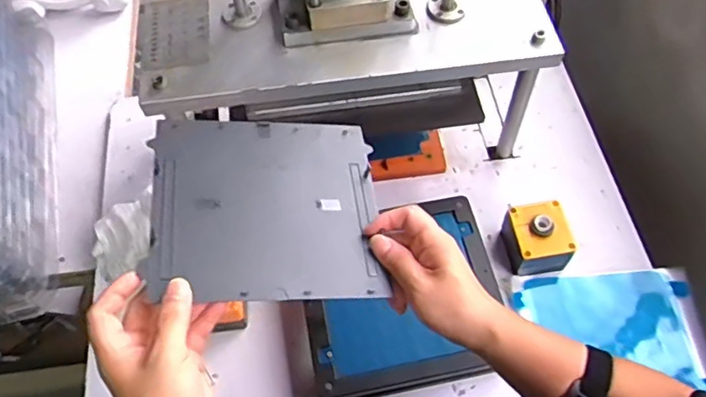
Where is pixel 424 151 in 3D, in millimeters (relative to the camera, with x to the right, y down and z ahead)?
(103, -68, 857)

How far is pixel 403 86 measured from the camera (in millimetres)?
744

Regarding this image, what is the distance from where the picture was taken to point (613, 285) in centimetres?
78.6

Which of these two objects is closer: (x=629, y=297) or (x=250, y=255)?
(x=250, y=255)

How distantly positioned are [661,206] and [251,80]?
698mm

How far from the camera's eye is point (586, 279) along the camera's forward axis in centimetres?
78.2

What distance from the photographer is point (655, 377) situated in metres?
0.461

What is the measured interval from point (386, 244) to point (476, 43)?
34.3 cm

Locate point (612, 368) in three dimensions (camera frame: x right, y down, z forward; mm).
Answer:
(205, 135, 464)

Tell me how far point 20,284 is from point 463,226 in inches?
22.64

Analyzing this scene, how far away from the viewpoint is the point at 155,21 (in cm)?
73.3

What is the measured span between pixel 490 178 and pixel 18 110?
2.280 feet

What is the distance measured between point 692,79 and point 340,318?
68.2 cm

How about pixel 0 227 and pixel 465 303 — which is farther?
pixel 0 227

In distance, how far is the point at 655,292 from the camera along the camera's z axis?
2.541ft

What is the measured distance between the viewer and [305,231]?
50.0cm

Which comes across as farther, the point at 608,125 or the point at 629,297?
the point at 608,125

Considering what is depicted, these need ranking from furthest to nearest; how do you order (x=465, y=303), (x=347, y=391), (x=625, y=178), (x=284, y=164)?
(x=625, y=178) > (x=347, y=391) > (x=284, y=164) > (x=465, y=303)

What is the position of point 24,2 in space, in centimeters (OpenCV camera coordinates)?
(-53.6, -32.2, 99.0)

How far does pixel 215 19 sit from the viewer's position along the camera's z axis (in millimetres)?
728

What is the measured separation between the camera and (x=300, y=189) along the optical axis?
522 millimetres

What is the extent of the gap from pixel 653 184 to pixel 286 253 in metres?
0.745

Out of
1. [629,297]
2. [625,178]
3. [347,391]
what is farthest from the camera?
[625,178]
